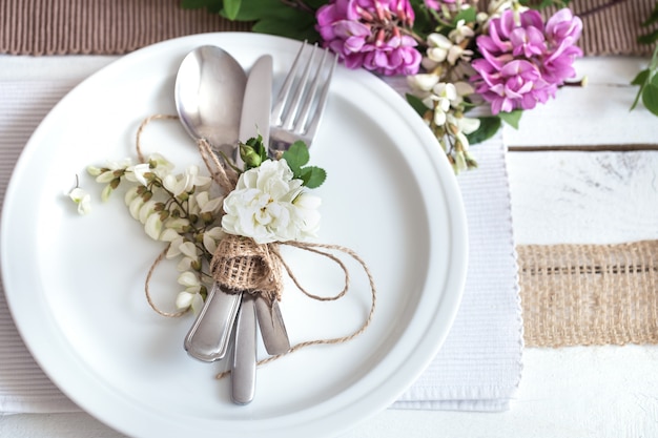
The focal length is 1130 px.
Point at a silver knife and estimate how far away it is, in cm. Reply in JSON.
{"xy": [247, 310], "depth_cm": 61.5}
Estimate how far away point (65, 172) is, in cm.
65.1
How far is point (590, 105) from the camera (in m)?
0.718
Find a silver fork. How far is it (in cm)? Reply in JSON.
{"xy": [302, 100], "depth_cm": 67.0}
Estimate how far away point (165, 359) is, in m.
0.620
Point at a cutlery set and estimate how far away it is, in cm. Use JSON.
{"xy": [223, 130], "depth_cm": 66.1}
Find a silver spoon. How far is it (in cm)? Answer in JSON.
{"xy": [219, 127], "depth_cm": 66.1}
